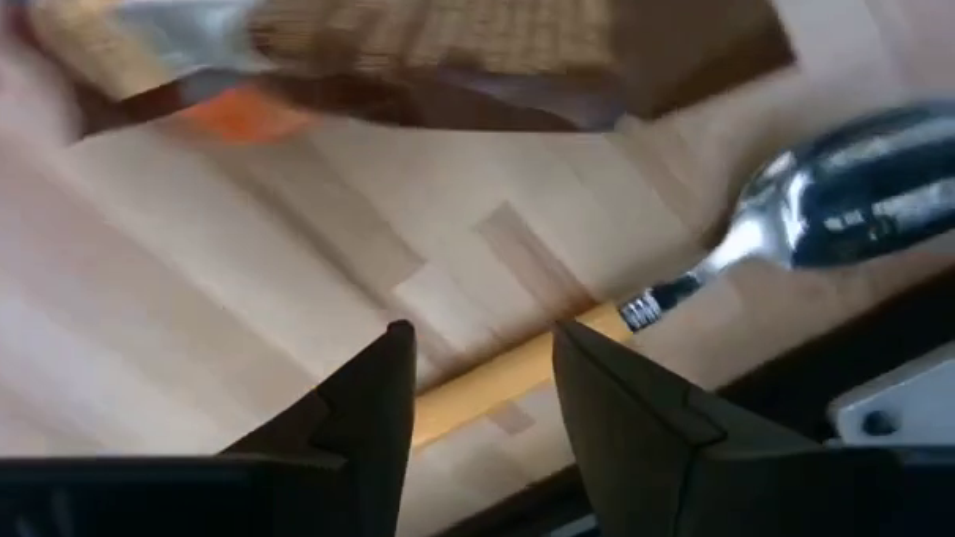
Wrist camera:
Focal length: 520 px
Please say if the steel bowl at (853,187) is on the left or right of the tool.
right
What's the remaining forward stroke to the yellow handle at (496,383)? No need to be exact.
around 4 centimeters
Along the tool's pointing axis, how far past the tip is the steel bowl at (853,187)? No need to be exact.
around 2 centimeters
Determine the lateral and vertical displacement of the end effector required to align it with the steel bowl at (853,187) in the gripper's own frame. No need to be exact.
right by 8 centimeters / up by 3 centimeters
